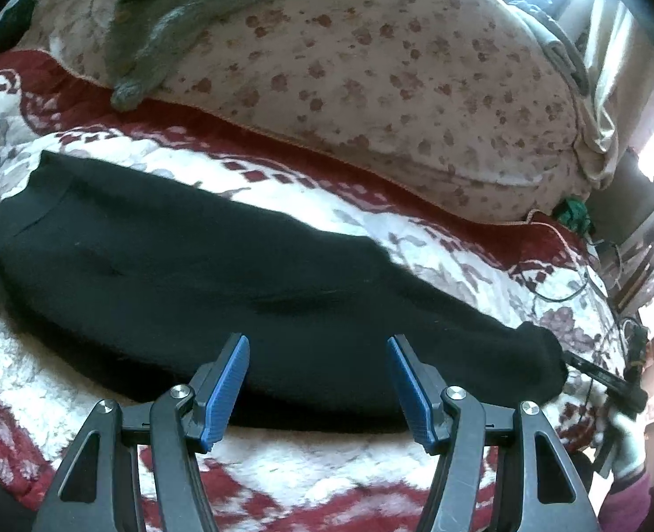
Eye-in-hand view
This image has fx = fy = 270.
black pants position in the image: (233,295)
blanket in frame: Yep
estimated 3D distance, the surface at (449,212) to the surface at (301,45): 40.2 centimeters
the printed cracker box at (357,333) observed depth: No printed cracker box in view
